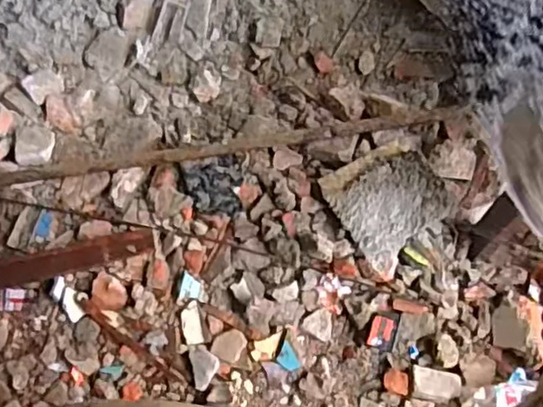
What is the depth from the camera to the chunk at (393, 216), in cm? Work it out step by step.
Edge pixels: (324, 177), (391, 278)
True span parallel to the image plane ≈ 26.4 cm
Apparent span = sqrt((391 - 324)^2 + (278 - 177)^2) = 121 px
Focal length ≈ 600 px
Depth = focal length * true span / apparent span = 600 * 26.4 / 121 = 130.9 cm
